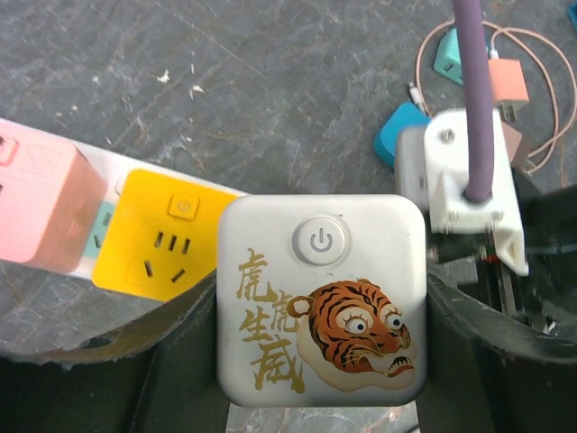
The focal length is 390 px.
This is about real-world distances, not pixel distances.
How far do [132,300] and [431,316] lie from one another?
0.22 meters

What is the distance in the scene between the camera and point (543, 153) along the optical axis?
0.37m

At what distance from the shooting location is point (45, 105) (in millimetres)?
283

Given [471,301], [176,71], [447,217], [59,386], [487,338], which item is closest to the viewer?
[59,386]

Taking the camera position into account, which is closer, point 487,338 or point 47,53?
point 487,338

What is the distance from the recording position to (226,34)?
0.32 metres

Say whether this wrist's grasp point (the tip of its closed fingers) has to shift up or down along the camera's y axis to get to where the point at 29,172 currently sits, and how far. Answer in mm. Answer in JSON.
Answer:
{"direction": "up", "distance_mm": 39}

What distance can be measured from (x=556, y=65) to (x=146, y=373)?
0.51 metres

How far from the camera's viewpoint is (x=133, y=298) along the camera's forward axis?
266mm

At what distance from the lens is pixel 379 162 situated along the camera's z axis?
32.7 centimetres

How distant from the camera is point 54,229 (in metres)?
0.20

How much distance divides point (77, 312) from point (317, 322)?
0.22 metres

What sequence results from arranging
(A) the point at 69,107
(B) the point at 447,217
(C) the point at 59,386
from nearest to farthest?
(C) the point at 59,386 → (B) the point at 447,217 → (A) the point at 69,107

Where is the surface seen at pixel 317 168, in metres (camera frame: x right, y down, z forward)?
(0.024, -0.039, 0.314)

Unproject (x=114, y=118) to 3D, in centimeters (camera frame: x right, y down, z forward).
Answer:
(-12.3, -7.0, 29.1)

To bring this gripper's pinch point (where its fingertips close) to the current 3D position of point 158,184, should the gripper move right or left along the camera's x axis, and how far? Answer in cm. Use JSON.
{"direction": "left", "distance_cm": 7.6}

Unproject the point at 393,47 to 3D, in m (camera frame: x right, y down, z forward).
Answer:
(0.099, -0.159, 0.357)

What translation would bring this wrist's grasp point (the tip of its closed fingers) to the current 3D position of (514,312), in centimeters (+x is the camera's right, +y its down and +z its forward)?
(9.0, 2.5, 2.0)

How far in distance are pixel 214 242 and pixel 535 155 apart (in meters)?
0.34

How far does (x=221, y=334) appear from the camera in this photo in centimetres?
9.9

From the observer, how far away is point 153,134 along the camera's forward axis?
0.29m

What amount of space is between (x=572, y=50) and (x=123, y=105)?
47.1 centimetres

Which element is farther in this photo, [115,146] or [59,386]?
[115,146]

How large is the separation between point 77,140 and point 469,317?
28.2 cm

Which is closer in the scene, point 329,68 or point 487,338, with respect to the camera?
point 487,338

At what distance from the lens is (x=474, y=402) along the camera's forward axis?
30 millimetres

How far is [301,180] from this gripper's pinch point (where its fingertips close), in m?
0.17
